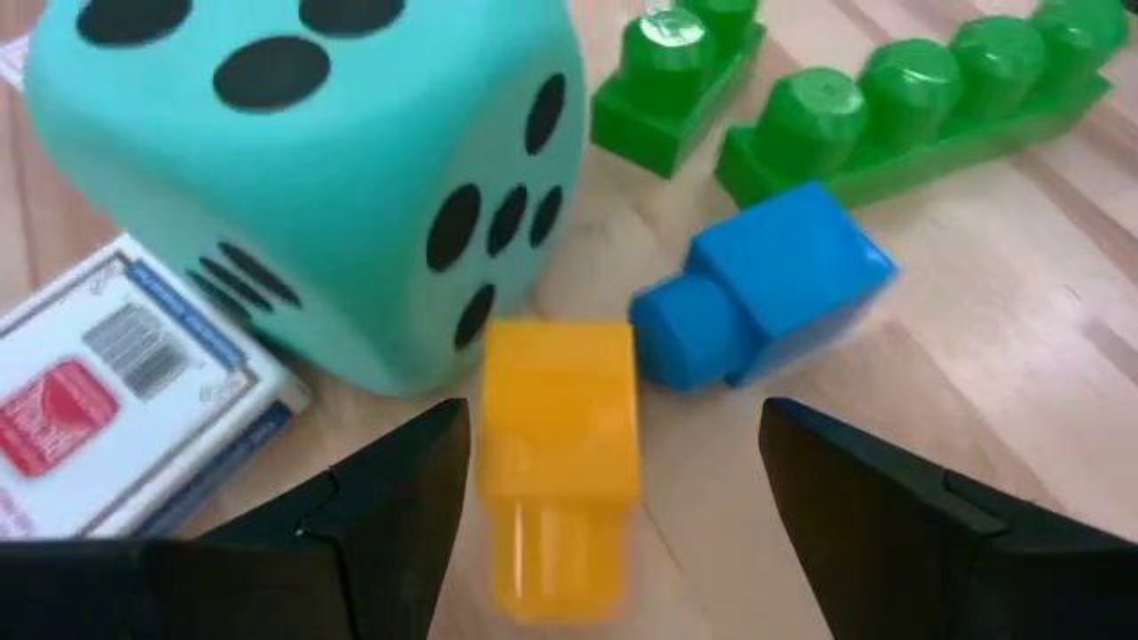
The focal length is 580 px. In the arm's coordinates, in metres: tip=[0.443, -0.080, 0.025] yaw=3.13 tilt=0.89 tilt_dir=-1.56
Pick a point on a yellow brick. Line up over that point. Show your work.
Yellow brick: at (555, 427)
Spot straight below the gripper: (625, 431)
Error right in the picture ~ -0.013 m
Error up in the picture ~ 0.001 m
Picture right, in the arm's axes = (cos(yaw), sin(yaw)) = (cos(3.13), sin(3.13)) = (-1.000, 0.012)
Picture up, in the arm's axes = (-sin(yaw), cos(yaw)) = (-0.012, -1.000)
Move = error right * picture right + error up * picture up = -0.013 * (-1.000, 0.012) + 0.001 * (-0.012, -1.000) = (0.013, -0.001) m
Goal = tip + move = (0.443, -0.080) + (0.013, -0.001) = (0.456, -0.081) m
Length of the move = sqrt(0.013**2 + (-0.001)**2) = 0.013 m
Lined up already (within 0.02 m)? 0.013 < 0.02, so yes
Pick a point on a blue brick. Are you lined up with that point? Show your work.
Blue brick: at (765, 283)
Spot straight below the gripper: (625, 431)
Error right in the picture ~ 0.034 m
Error up in the picture ~ 0.034 m
Picture right, in the arm's axes = (cos(yaw), sin(yaw)) = (cos(3.13), sin(3.13)) = (-1.000, 0.012)
Picture up, in the arm's axes = (-sin(yaw), cos(yaw)) = (-0.012, -1.000)
Move = error right * picture right + error up * picture up = 0.034 * (-1.000, 0.012) + 0.034 * (-0.012, -1.000) = (-0.034, -0.034) m
Goal = tip + move = (0.443, -0.080) + (-0.034, -0.034) = (0.409, -0.114) m
Length of the move = sqrt((-0.034)**2 + (-0.034)**2) = 0.048 m
Lined up (within 0.02 m)? 0.048 >= 0.02, so no
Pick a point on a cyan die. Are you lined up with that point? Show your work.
Cyan die: at (329, 169)
Spot straight below the gripper: (625, 431)
Error right in the picture ~ -0.043 m
Error up in the picture ~ 0.022 m
Picture right, in the arm's axes = (cos(yaw), sin(yaw)) = (cos(3.13), sin(3.13)) = (-1.000, 0.012)
Picture up, in the arm's axes = (-sin(yaw), cos(yaw)) = (-0.012, -1.000)
Move = error right * picture right + error up * picture up = -0.043 * (-1.000, 0.012) + 0.022 * (-0.012, -1.000) = (0.043, -0.023) m
Goal = tip + move = (0.443, -0.080) + (0.043, -0.023) = (0.486, -0.103) m
Length of the move = sqrt(0.043**2 + (-0.023)**2) = 0.049 m
Lined up (within 0.02 m)? 0.049 >= 0.02, so no
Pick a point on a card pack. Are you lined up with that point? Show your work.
Card pack: at (114, 400)
Spot straight below the gripper: (625, 431)
Error right in the picture ~ -0.111 m
Error up in the picture ~ 0.011 m
Picture right, in the arm's axes = (cos(yaw), sin(yaw)) = (cos(3.13), sin(3.13)) = (-1.000, 0.012)
Picture up, in the arm's axes = (-sin(yaw), cos(yaw)) = (-0.012, -1.000)
Move = error right * picture right + error up * picture up = -0.111 * (-1.000, 0.012) + 0.011 * (-0.012, -1.000) = (0.111, -0.012) m
Goal = tip + move = (0.443, -0.080) + (0.111, -0.012) = (0.554, -0.092) m
Length of the move = sqrt(0.111**2 + (-0.012)**2) = 0.112 m
Lined up (within 0.02 m)? 0.112 >= 0.02, so no
